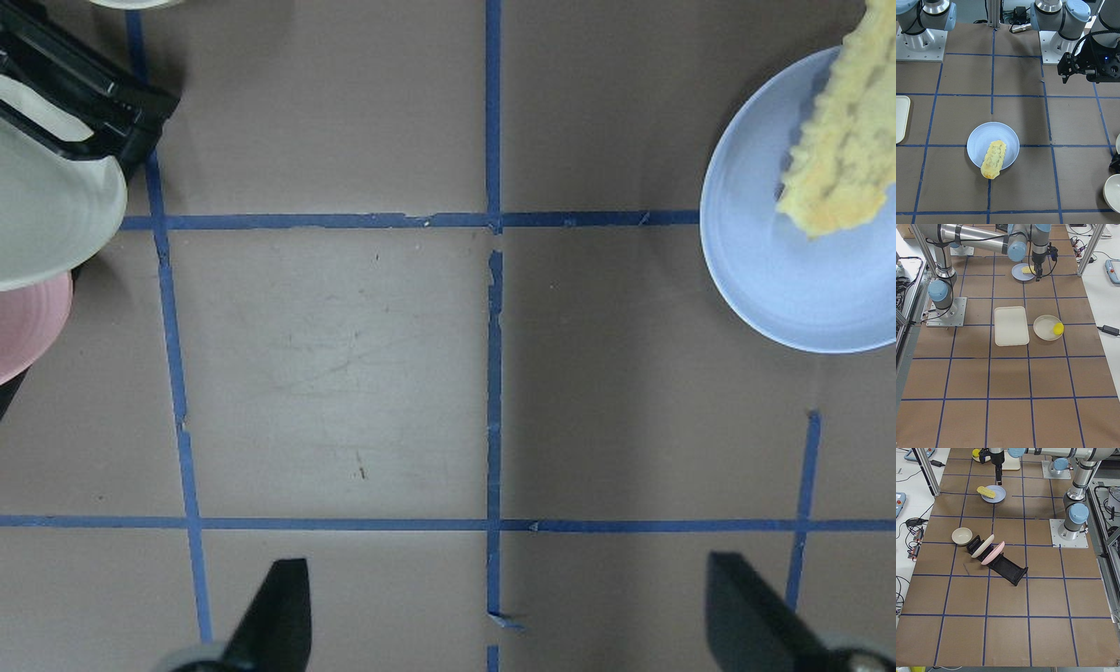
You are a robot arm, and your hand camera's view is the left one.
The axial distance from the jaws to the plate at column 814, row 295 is 30.9 cm.
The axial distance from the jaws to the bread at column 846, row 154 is 27.6 cm.
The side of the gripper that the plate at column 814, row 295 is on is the right.
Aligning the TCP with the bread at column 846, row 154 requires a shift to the right.
